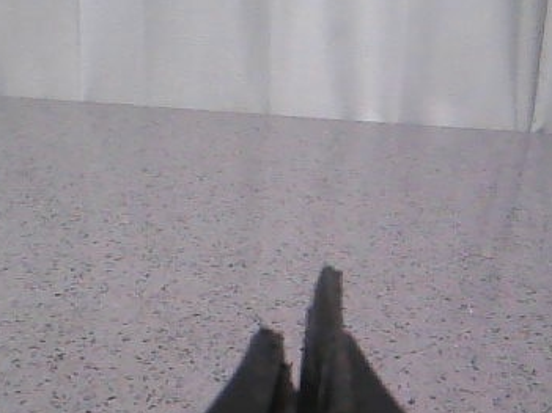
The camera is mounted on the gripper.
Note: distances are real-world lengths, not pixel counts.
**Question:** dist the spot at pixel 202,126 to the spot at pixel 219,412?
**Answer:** roughly 0.613 m

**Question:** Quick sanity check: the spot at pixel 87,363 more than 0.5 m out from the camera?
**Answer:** Nope.

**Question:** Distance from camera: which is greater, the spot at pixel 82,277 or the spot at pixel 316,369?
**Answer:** It's the spot at pixel 82,277.

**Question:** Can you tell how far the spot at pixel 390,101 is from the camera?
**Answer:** Depth: 0.744 m.

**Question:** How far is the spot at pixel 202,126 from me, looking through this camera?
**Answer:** Approximately 0.693 m.

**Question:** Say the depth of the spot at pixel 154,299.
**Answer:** Around 0.366 m.

